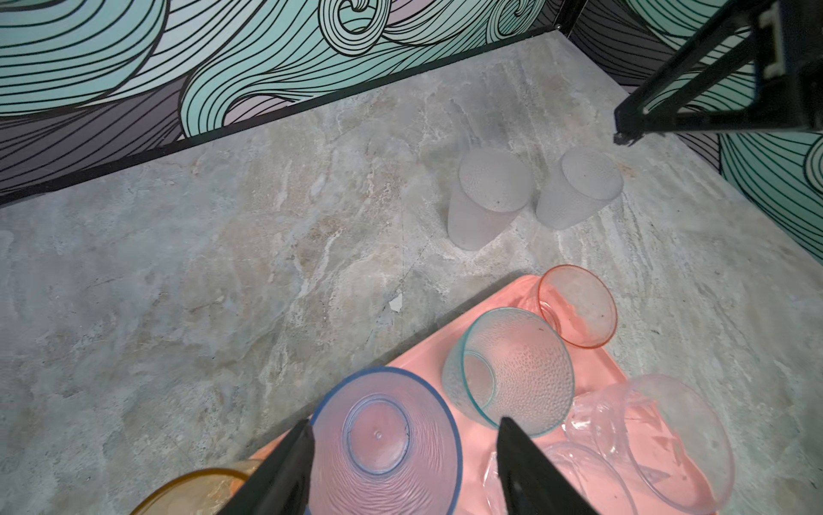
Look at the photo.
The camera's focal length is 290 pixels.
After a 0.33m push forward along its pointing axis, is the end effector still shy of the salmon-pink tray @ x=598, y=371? No
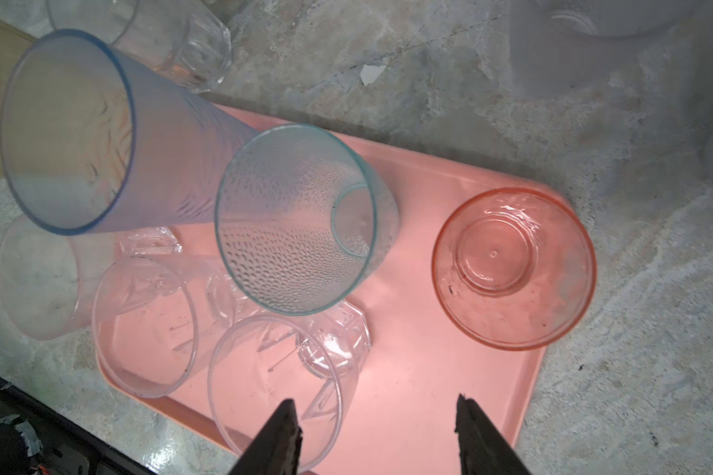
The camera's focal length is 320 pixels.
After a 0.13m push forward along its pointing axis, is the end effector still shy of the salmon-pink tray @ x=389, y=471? No
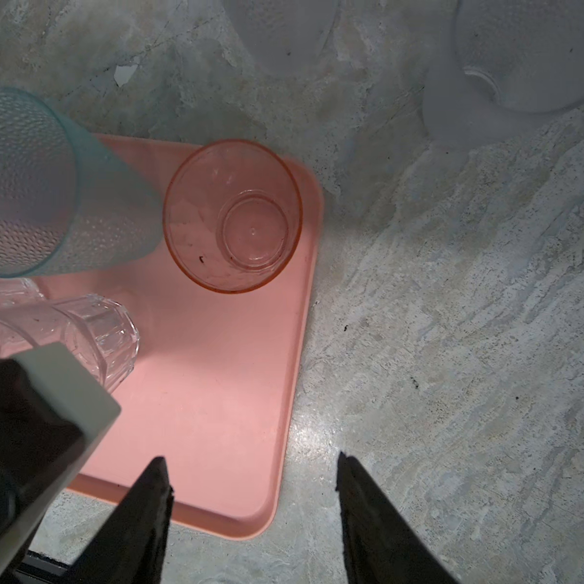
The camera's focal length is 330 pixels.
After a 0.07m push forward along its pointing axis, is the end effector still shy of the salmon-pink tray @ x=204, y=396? Yes
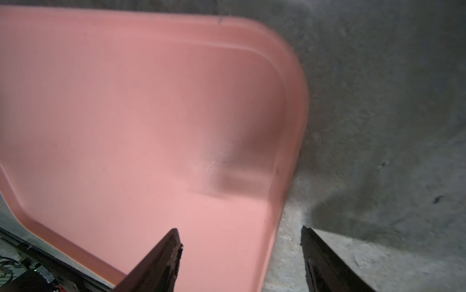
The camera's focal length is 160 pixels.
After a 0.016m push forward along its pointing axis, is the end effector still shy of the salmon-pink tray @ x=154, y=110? Yes
